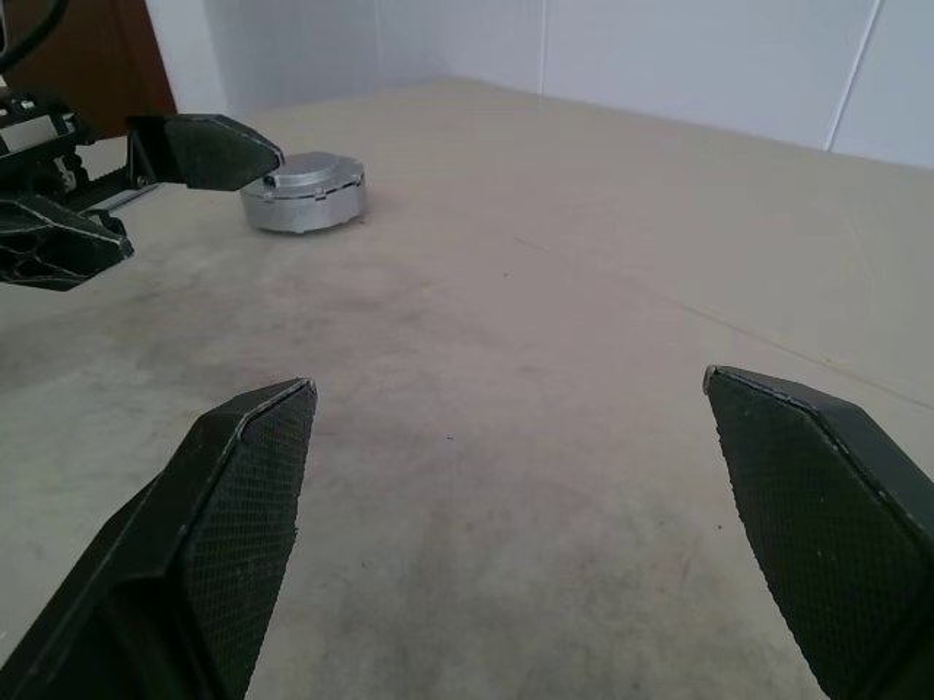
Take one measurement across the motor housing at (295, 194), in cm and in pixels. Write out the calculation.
Actual size ≈ 7.8 cm
Edges: (243, 203), (364, 183)
Size in pixels = √((364 - 243)² + (203 - 183)²) = 123 px
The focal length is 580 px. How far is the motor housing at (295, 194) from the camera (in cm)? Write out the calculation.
Distance from the camera = focal length · actual size / size in pixels = 580 · 7.8 / 123 = 36.8 cm
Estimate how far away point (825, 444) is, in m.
0.069
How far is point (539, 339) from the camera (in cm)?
27.4
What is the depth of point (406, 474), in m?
0.206
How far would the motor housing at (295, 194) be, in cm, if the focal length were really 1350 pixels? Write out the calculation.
Distance from the camera = focal length · actual size / size in pixels = 1350 · 7.8 / 123 = 85.6 cm
